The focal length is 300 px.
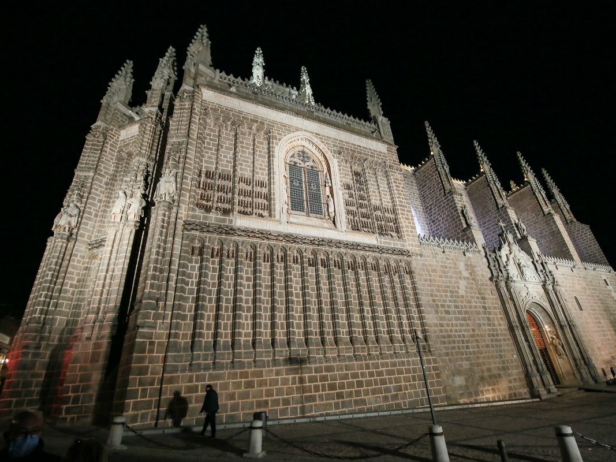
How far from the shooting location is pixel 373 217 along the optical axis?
1499 centimetres

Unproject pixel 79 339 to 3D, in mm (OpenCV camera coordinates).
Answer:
(-7161, 3418, 9789)

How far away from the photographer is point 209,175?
12404 millimetres

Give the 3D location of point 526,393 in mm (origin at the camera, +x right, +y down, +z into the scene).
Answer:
(10332, 7673, 13709)

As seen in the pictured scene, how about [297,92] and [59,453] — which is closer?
[59,453]

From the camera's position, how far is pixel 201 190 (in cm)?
1196

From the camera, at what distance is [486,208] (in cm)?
2265

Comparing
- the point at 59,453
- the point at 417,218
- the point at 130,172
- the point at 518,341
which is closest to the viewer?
the point at 59,453

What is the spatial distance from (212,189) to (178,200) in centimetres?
153

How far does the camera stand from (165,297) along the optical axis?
31.1 ft

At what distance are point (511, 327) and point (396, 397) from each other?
8.33 meters

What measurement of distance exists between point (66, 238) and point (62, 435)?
7276 millimetres

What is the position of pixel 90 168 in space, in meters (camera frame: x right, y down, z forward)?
(-9.46, -2.74, 13.56)

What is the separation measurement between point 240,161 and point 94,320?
7.88 meters

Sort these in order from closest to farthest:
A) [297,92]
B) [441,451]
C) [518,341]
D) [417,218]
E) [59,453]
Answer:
[441,451], [59,453], [518,341], [417,218], [297,92]

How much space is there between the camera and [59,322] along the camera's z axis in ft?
34.9

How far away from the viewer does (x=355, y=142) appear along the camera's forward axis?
56.7ft

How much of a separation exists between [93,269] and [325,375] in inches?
376

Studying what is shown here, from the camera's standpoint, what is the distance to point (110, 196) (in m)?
13.6

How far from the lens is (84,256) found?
12.0 metres

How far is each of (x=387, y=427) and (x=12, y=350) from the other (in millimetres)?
11799

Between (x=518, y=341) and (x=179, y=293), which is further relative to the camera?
(x=518, y=341)

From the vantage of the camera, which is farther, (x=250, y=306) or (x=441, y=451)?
(x=250, y=306)
